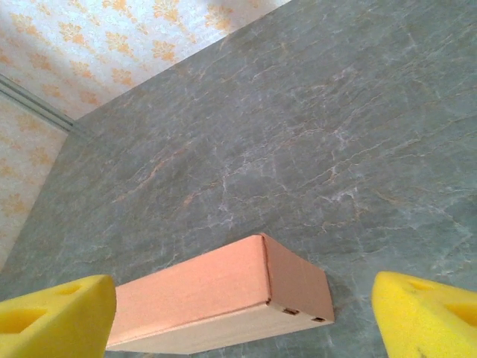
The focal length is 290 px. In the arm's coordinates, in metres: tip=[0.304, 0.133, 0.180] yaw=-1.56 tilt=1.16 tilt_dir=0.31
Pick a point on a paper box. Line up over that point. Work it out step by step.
Paper box: pixel (223, 298)
Where the gripper would land: (372, 337)
Error right in the picture ≈ -0.054 m
Error up in the picture ≈ 0.014 m
Picture right, in the arm's axes = (cos(yaw), sin(yaw)) = (cos(-1.56), sin(-1.56)) = (0.011, -1.000)
Picture up, in the arm's axes = (-sin(yaw), cos(yaw)) = (1.000, 0.011)
Move = error right × picture right + error up × picture up = -0.054 × (0.011, -1.000) + 0.014 × (1.000, 0.011) = (0.013, 0.054) m
Target = tip + move = (0.304, 0.133) + (0.013, 0.054) = (0.317, 0.187) m
Length of the move = √(0.013² + 0.054²) = 0.056 m
Lined up to begin with (within 0.02 m)? 0.056 ≥ 0.02, so no
